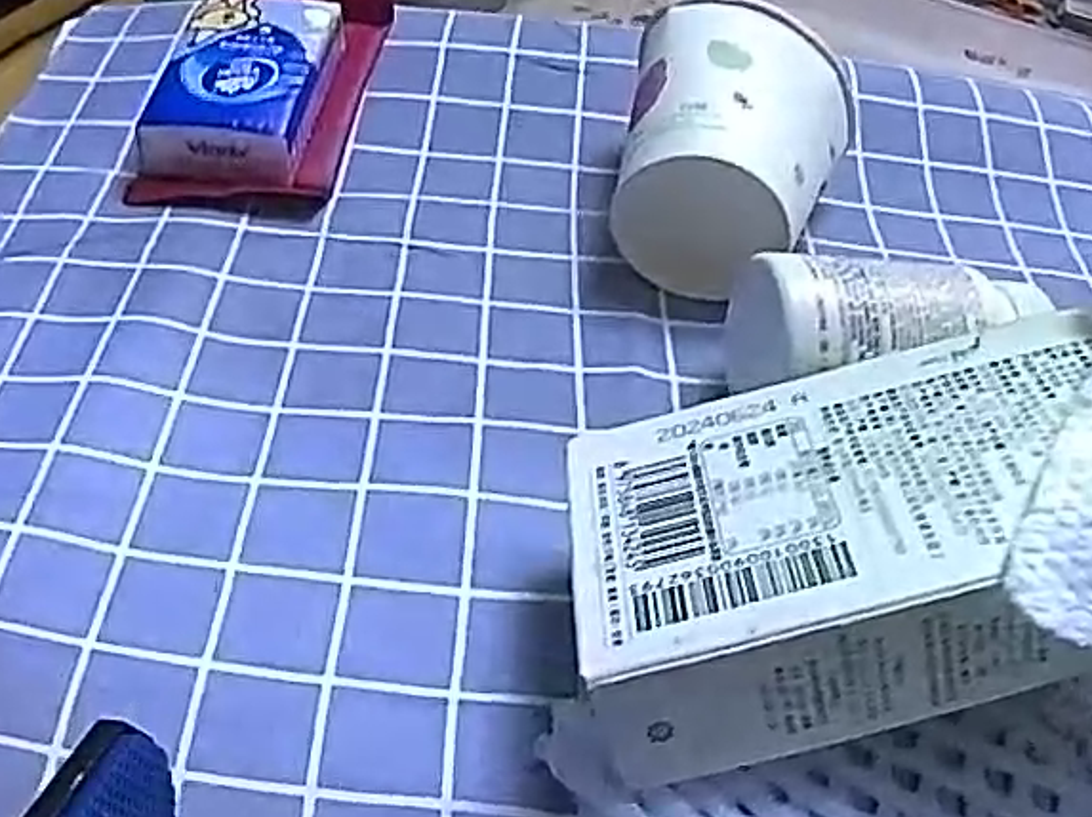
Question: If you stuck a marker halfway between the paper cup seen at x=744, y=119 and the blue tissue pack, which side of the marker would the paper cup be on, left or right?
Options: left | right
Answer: right

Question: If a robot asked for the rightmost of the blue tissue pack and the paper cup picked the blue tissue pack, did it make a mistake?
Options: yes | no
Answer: yes

